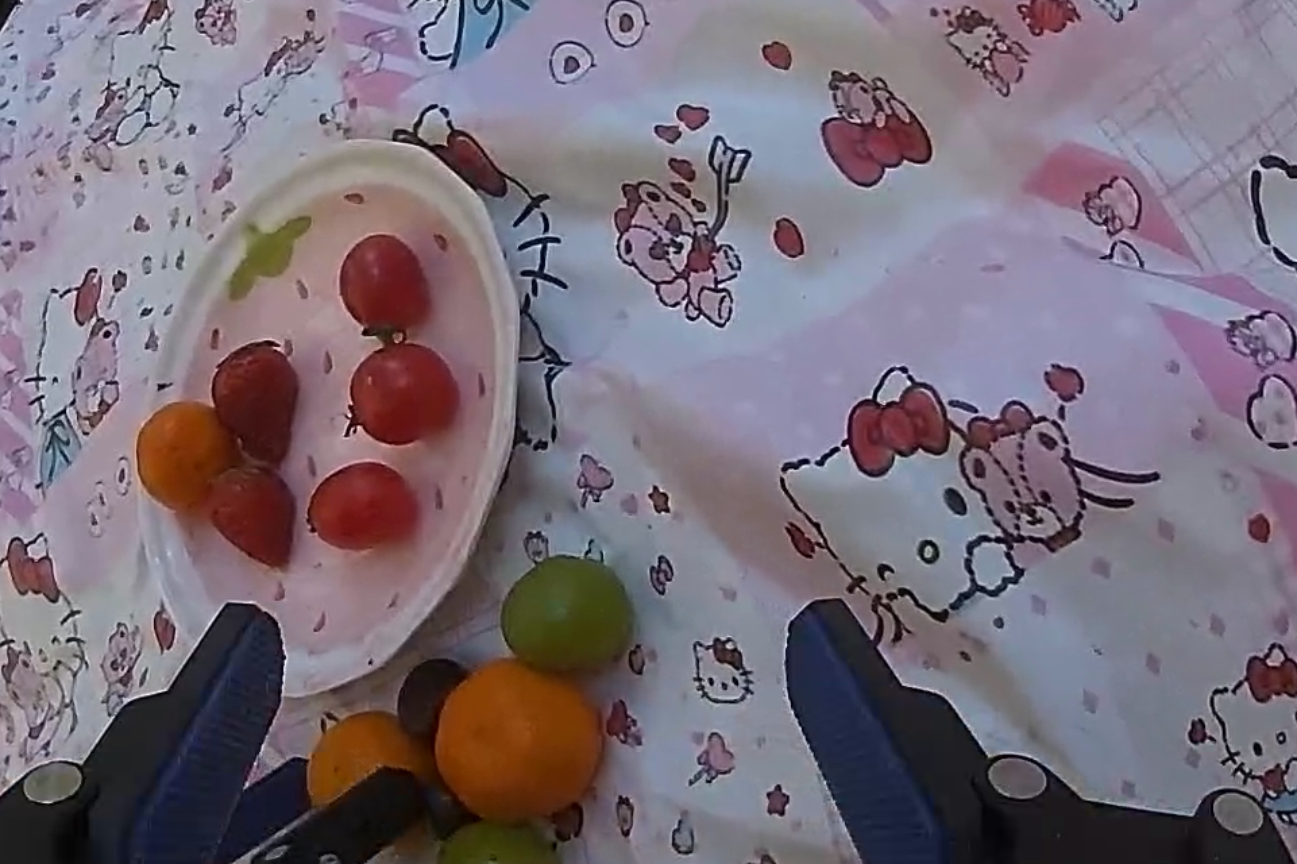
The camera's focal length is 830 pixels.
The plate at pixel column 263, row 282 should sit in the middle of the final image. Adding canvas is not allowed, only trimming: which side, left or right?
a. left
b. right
b
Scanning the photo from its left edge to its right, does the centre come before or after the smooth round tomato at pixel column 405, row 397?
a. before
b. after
b
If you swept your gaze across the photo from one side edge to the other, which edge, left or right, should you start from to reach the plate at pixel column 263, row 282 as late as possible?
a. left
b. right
b
